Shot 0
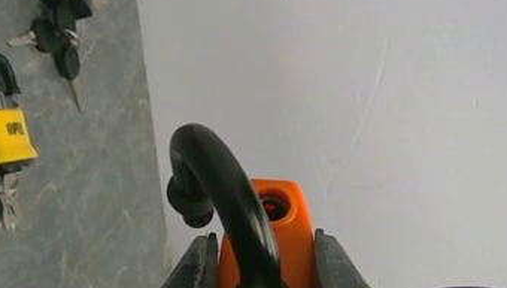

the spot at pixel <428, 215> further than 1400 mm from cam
No
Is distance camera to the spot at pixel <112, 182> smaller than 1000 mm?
Yes
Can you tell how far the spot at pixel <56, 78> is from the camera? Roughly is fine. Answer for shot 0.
Around 534 mm.
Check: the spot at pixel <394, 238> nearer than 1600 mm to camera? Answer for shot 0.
Yes
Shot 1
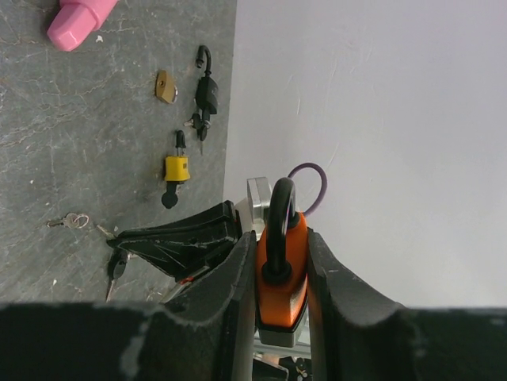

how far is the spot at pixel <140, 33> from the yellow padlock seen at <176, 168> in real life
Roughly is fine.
That's roughly 180 mm.
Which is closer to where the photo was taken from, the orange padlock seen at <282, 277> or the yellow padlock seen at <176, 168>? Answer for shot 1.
The orange padlock, it seems.
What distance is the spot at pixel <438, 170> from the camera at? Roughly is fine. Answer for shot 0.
That's 741 mm.
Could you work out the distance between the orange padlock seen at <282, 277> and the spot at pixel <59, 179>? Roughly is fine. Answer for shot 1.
It comes to 267 mm.
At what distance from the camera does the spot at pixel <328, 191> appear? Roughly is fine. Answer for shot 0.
I'd estimate 766 mm.
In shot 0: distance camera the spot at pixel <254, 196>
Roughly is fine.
Somewhere near 125 mm.
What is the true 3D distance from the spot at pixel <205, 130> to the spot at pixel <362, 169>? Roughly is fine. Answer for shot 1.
The distance is about 417 mm.
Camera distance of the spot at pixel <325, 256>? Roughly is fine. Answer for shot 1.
Approximately 105 mm.
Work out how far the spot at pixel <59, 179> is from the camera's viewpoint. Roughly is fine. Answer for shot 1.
I'd estimate 318 mm.
